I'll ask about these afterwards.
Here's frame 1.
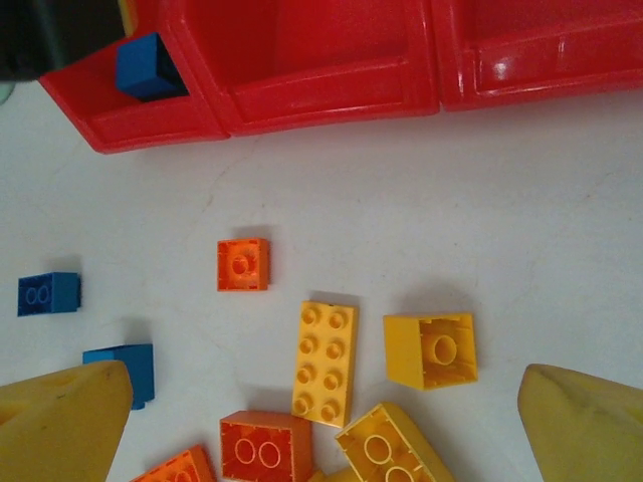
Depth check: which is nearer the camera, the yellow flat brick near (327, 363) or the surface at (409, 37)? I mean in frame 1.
The surface at (409, 37)
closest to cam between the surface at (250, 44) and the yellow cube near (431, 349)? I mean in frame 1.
The yellow cube near (431, 349)
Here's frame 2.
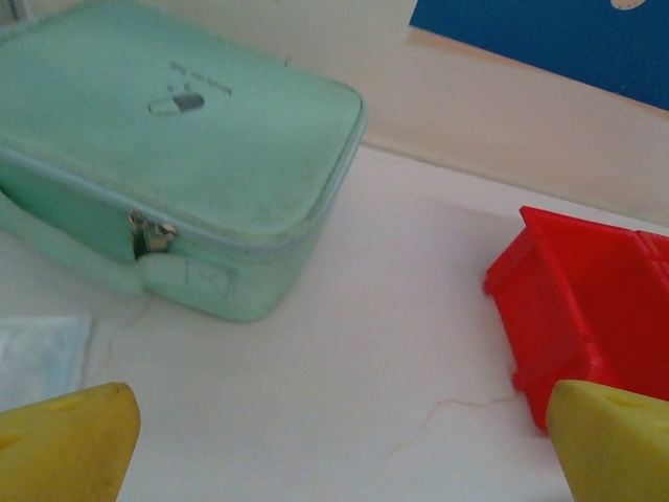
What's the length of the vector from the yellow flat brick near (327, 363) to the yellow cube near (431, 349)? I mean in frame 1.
Roughly 0.061 m
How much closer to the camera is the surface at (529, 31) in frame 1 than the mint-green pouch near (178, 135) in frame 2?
0.116 m
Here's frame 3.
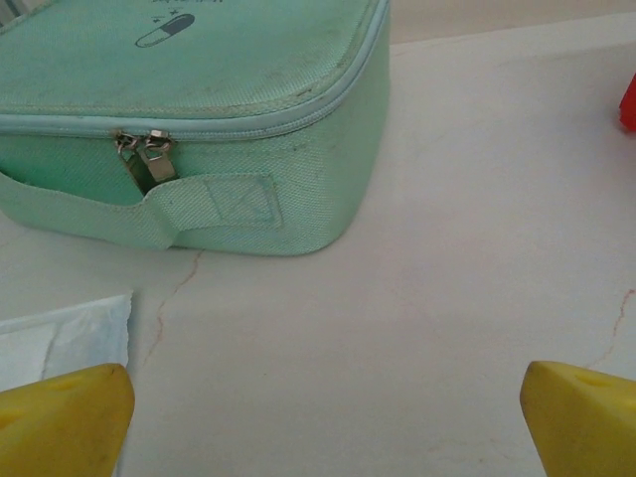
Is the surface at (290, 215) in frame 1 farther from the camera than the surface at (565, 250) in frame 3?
Yes
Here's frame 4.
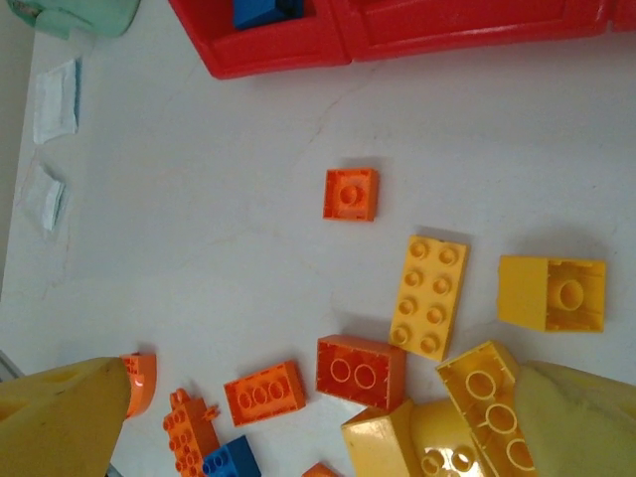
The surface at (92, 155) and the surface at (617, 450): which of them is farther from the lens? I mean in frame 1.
The surface at (92, 155)
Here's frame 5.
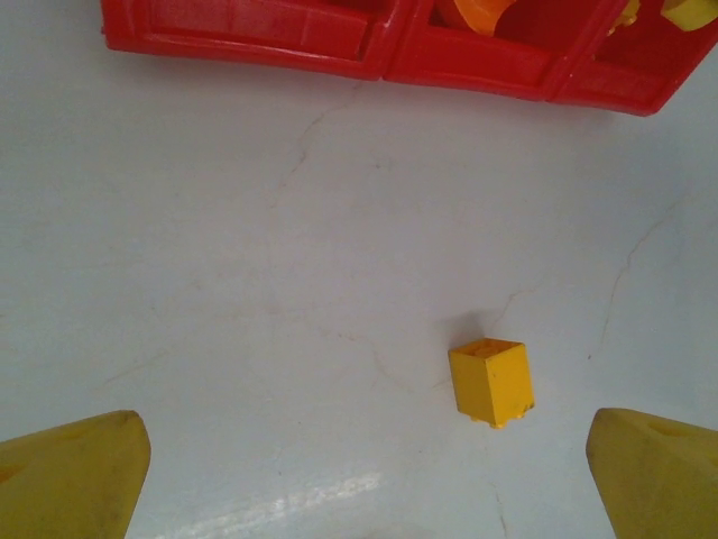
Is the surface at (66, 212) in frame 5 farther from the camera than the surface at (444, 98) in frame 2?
No
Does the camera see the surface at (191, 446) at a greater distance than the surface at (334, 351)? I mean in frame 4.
Yes
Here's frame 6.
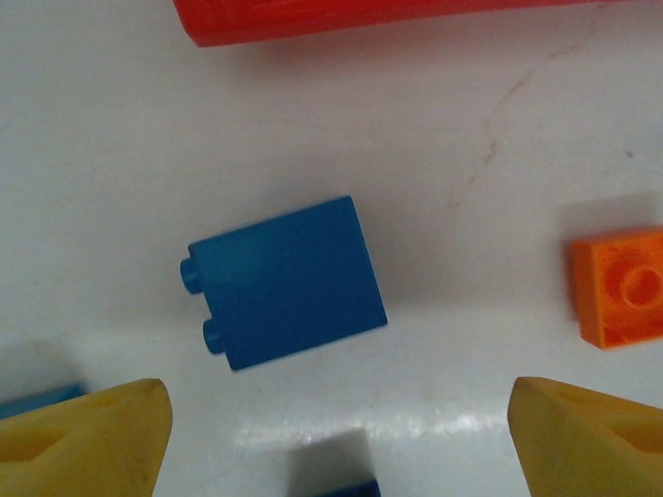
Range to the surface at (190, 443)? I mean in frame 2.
Roughly 0.231 m
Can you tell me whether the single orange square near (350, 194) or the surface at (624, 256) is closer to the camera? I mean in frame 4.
The surface at (624, 256)
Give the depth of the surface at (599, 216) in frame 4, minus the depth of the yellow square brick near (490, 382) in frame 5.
-0.065 m
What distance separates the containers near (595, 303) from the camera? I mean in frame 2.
Roughly 0.375 m
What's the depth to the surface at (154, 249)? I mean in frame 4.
Roughly 0.371 m
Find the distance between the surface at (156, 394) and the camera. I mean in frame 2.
Roughly 0.243 m
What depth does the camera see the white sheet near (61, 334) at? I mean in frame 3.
Roughly 0.195 m
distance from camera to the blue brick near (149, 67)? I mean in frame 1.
Roughly 0.260 m
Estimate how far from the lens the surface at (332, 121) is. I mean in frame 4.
Roughly 0.262 m
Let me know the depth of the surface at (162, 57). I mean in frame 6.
Roughly 0.114 m
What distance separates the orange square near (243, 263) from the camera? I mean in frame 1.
Roughly 0.244 m
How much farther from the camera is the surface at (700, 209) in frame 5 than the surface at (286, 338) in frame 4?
0.141 m
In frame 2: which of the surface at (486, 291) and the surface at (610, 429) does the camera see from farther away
The surface at (486, 291)
